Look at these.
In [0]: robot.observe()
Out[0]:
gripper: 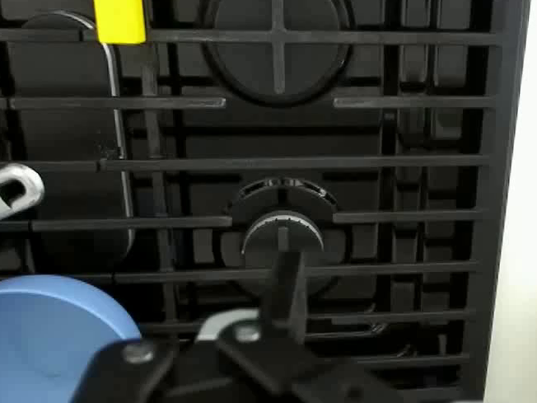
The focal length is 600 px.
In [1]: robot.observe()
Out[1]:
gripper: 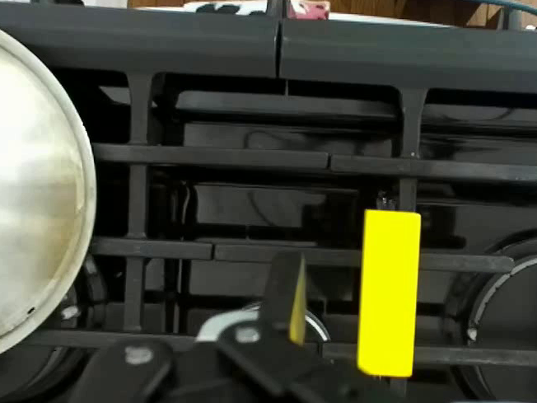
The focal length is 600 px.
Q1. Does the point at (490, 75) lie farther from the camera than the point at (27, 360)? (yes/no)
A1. no

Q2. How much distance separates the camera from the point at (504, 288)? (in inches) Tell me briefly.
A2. Depth: 13.6 inches.

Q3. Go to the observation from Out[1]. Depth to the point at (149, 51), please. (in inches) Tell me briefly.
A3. Roughly 13.1 inches.

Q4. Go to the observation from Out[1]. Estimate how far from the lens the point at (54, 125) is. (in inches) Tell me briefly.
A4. Roughly 13.2 inches.

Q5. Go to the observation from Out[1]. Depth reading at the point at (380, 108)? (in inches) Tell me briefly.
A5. 13.6 inches or so.

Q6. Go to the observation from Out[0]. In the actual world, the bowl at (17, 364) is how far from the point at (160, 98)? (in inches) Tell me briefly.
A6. I get 10.8 inches.

